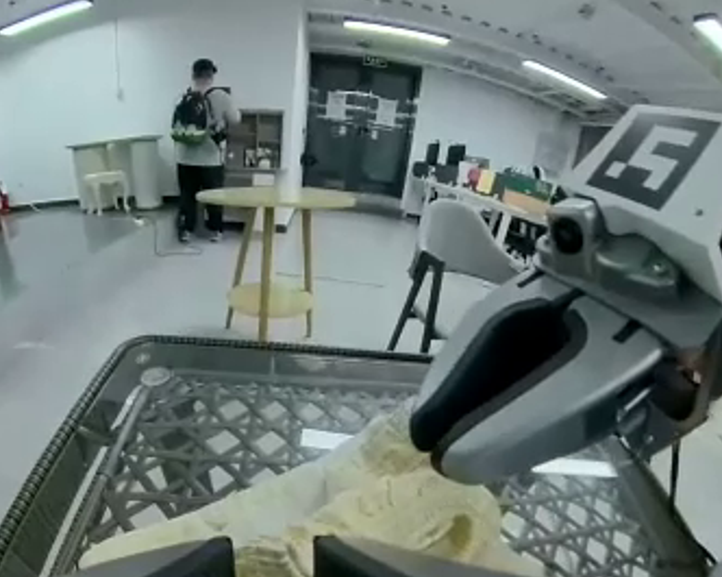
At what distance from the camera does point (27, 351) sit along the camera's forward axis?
1.09m

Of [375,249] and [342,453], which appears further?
[375,249]

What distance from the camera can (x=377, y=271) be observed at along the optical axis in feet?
9.77

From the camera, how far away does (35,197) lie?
2.99 metres

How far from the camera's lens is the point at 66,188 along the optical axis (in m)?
3.08

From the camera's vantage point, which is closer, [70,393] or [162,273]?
[70,393]

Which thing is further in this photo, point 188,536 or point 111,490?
point 111,490

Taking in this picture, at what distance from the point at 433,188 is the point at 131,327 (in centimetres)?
434.1

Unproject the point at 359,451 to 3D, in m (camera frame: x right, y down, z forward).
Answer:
(0.004, 0.126, 0.239)

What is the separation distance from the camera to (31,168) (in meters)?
2.87

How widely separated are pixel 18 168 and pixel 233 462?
202.99 inches

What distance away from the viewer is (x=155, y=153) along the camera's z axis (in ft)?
9.98

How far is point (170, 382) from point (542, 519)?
383 millimetres

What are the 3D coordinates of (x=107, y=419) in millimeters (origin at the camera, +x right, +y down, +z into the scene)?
(-224, 109, 219)

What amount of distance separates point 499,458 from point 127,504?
0.787 feet

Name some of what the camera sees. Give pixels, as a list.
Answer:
- round table (279, 240)

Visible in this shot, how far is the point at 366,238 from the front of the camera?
3.94m

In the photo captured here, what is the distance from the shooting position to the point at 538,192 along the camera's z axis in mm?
2967
